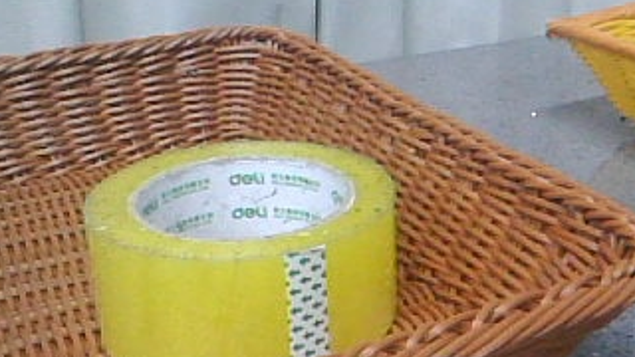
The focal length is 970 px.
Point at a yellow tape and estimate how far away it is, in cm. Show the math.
Pixel: (241, 254)
Endpoints: (95, 282), (394, 240)
Apparent size = sqrt((394 - 95)**2 + (282 - 240)**2) = 302 px
Physical size ~ 10.1 cm
Distance from the camera = focal length * physical size / apparent size = 970 * 10.1 / 302 = 32.4 cm
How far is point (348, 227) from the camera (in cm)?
32.3
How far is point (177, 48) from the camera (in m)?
0.525
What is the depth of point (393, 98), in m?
0.448
